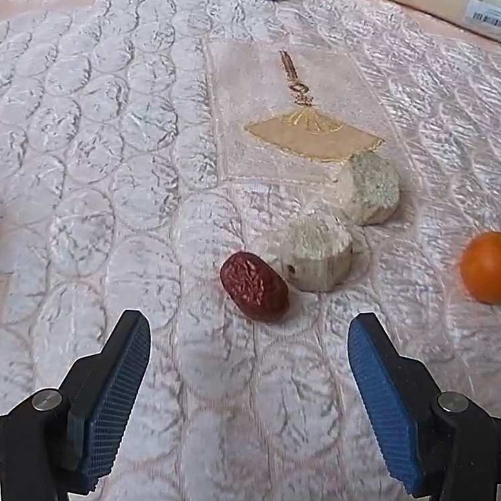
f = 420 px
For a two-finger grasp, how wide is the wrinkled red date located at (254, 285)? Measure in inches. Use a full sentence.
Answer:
The real-world width of the wrinkled red date located at (254, 285) is close to 0.7in.
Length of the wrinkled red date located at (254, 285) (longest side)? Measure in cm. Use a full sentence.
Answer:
The real-world length of the wrinkled red date located at (254, 285) comes to approximately 2.9cm.
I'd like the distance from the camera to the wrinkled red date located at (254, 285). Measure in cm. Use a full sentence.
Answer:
In camera coordinates, the wrinkled red date located at (254, 285) has a depth of 14.6cm.
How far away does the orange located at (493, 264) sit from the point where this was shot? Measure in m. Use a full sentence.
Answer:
The range from the camera to the orange located at (493, 264) is 0.152m.
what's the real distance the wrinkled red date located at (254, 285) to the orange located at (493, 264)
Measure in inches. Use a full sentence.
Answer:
The estimated distance from the orange located at (493, 264) to the wrinkled red date located at (254, 285) is 4.0in.
